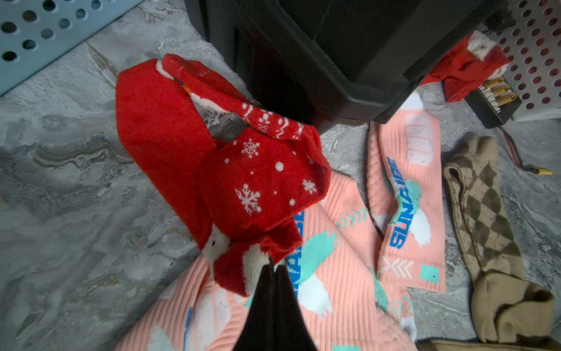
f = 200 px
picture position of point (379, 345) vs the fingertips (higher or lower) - lower
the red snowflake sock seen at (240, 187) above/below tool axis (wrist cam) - up by 0.8 centimetres
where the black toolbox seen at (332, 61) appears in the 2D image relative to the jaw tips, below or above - above
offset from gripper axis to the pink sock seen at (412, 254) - right by 13.6 centimetres / down by 7.4 centimetres
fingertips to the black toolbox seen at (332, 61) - right by 2.9 centimetres / up by 8.7 centimetres / forward by 5.3 centimetres
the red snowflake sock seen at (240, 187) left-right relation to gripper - left
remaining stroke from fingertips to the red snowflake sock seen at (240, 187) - 6.4 centimetres
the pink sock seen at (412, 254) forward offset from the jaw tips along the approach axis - 7.5 centimetres
